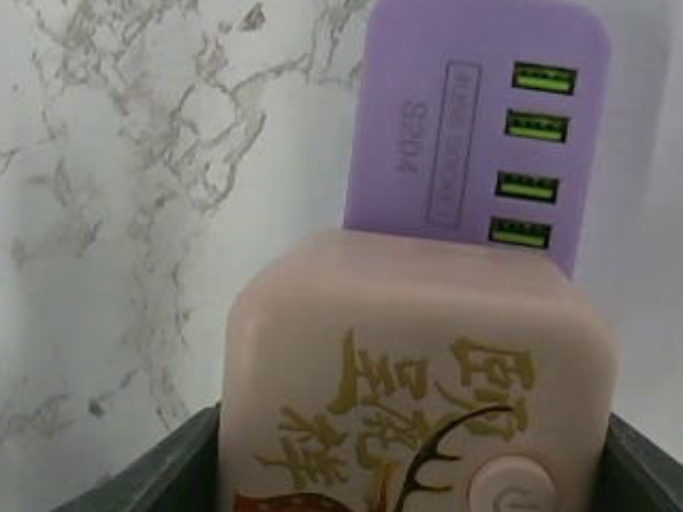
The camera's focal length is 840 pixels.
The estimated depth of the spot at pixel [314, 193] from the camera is 22.5 cm.
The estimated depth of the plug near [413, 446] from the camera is 11.6 cm.
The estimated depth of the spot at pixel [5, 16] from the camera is 26.5 cm.
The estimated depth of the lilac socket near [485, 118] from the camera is 16.8 cm.
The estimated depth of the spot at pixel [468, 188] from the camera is 17.0 cm.
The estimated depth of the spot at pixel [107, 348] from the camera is 26.1 cm.
